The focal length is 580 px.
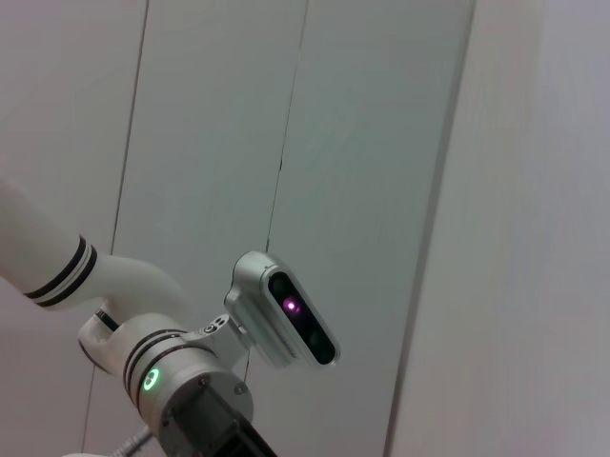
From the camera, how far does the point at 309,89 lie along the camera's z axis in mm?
1330

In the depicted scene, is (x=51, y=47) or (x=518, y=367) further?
(x=51, y=47)

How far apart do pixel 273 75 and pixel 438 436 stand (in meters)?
0.847

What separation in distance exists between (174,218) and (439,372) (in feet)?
2.315

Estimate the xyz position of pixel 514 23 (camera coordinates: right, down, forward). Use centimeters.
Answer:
(34.8, -35.7, 99.9)

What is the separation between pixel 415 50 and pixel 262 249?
57.2 cm

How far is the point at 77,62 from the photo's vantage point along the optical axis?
4.489 feet

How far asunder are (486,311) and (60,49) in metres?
1.120

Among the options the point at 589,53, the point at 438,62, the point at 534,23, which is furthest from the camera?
the point at 438,62

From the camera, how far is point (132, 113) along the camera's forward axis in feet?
4.499

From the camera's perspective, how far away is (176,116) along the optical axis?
136.5cm

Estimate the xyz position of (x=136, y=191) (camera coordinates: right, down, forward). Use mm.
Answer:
(-418, -94, 1389)

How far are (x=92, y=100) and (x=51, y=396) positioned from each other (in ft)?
2.413

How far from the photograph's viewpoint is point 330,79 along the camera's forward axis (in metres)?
1.323

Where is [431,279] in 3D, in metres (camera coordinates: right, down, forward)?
(0.255, 0.103, 1.230)

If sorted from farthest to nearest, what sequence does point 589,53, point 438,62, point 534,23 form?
point 438,62 > point 534,23 > point 589,53

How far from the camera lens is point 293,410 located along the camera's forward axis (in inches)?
55.15

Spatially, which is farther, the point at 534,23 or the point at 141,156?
the point at 141,156

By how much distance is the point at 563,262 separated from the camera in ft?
2.451

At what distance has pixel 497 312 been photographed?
2.977 feet

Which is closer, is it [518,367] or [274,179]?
[518,367]

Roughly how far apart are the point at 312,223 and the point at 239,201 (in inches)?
7.10

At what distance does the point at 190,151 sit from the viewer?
1.370 m
